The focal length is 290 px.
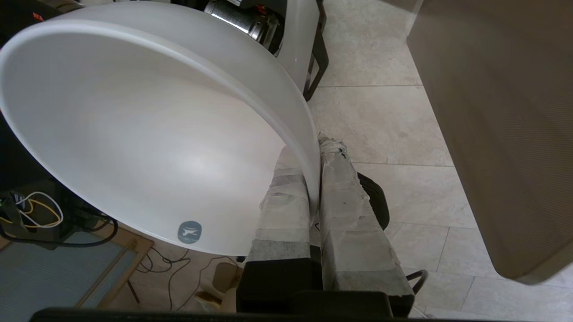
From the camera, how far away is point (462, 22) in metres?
0.495

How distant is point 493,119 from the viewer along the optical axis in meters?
0.317

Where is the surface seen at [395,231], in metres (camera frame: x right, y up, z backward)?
(0.537, -0.338, -1.444)

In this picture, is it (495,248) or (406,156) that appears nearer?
(495,248)

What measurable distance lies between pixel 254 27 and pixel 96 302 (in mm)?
1786

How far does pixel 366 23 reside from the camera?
948mm

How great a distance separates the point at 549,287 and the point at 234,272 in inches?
67.98

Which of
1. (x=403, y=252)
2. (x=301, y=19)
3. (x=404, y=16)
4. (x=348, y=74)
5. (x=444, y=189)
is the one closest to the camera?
(x=301, y=19)

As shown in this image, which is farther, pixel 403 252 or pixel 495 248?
pixel 403 252

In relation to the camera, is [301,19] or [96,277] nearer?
[301,19]

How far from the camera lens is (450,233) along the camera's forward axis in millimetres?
1381

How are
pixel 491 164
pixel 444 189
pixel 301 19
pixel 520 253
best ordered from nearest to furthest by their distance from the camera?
1. pixel 520 253
2. pixel 491 164
3. pixel 301 19
4. pixel 444 189

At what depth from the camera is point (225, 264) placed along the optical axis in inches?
75.12

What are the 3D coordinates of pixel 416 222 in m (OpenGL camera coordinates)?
(0.612, -0.282, -1.385)

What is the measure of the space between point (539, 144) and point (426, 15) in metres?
0.648

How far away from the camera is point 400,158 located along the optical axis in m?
1.203

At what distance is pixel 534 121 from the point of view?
25.6 centimetres

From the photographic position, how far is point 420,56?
693 millimetres

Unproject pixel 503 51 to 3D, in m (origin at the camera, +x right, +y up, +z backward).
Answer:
(0.253, 0.132, -0.338)

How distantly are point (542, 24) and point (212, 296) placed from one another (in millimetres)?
2352

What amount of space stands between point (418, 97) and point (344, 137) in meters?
0.312

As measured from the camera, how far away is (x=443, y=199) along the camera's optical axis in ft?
4.185

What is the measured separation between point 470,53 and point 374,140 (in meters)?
0.767
